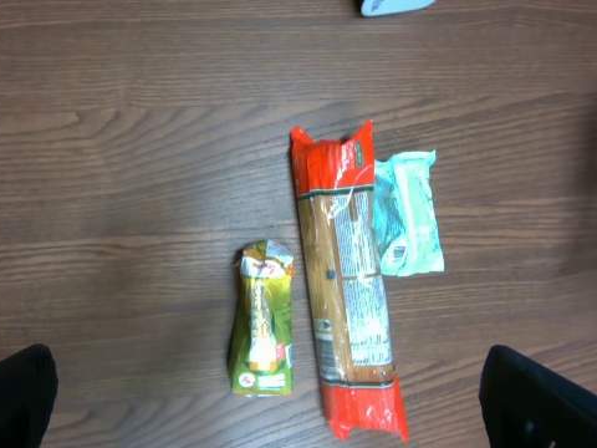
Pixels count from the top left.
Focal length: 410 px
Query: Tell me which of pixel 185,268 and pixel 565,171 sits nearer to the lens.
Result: Pixel 185,268.
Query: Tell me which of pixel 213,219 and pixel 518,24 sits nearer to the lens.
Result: Pixel 213,219.
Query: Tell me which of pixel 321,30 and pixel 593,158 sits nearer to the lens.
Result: Pixel 321,30.
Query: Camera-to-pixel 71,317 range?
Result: 36.2 cm.
